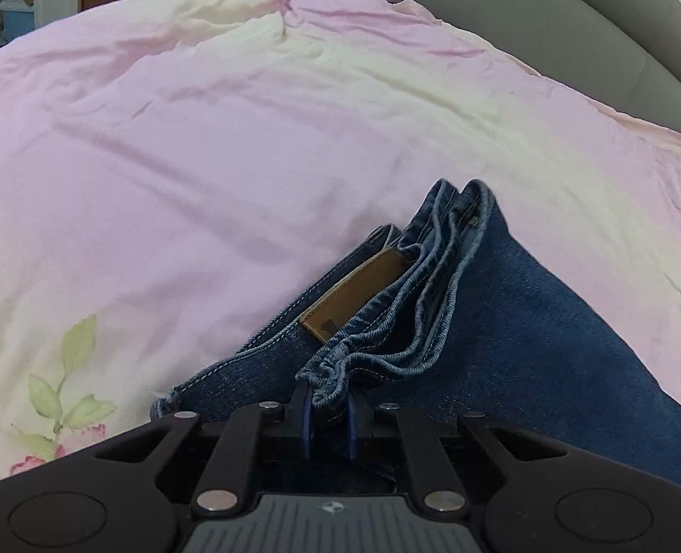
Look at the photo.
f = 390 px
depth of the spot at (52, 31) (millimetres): 257
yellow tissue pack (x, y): Not in view
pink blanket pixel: (175, 157)
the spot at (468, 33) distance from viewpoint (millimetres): 686
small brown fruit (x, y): Not found
